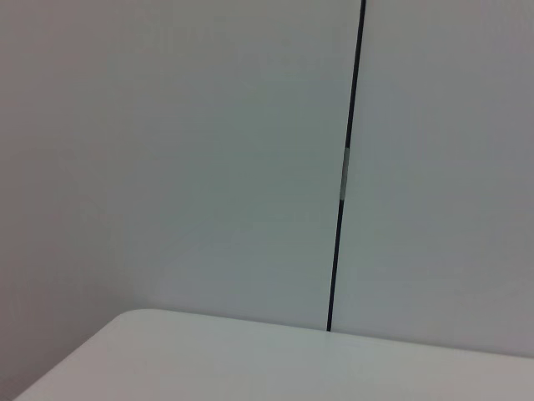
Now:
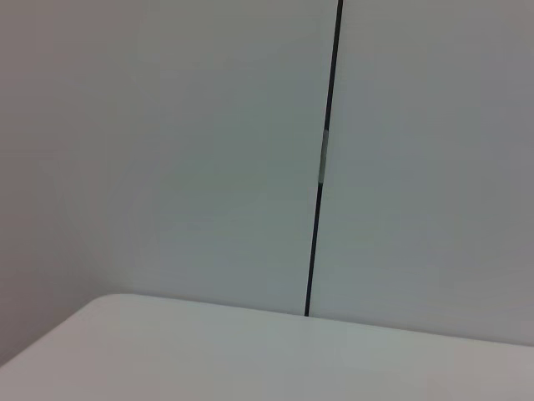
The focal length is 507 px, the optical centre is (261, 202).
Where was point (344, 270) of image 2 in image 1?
[365, 284]
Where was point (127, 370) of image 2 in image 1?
[158, 384]
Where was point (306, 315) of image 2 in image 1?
[328, 330]
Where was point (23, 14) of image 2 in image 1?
[53, 38]
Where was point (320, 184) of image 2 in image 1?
[342, 201]
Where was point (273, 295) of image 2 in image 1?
[295, 309]
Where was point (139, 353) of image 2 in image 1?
[169, 367]
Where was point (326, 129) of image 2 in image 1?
[347, 148]
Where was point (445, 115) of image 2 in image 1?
[464, 132]
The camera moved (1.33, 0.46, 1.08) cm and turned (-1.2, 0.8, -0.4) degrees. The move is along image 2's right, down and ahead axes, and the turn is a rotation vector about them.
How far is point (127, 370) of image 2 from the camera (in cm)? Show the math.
Match in image 1: (158, 384)
Lens distortion: small
Without the rotation = (158, 384) rotated by (1.2, -0.8, 0.4) degrees = (150, 372)
Disparity in x = 150 - 127 = 23 px
Pixels from centre = 150 - 261 = -111 px
Depth = (focal length * move right - pixels from centre * move ahead) / disparity = (507 * 1.33 - (-111) * 1.08) / 23 = (674.31 - (-119.88)) / 23 = 794.19 / 23 = 34.5 cm
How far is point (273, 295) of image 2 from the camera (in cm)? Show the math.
Match in image 1: (295, 309)
Lens distortion: small
Without the rotation = (295, 309) rotated by (1.2, -0.8, 0.4) degrees = (287, 298)
Disparity in x = 287 - 273 = 14 px
Pixels from centre = 287 - 261 = 26 px
Depth = (focal length * move right - pixels from centre * move ahead) / disparity = (507 * 1.33 - 26 * 1.08) / 14 = (674.31 - 28.08) / 14 = 646.23 / 14 = 46.2 cm
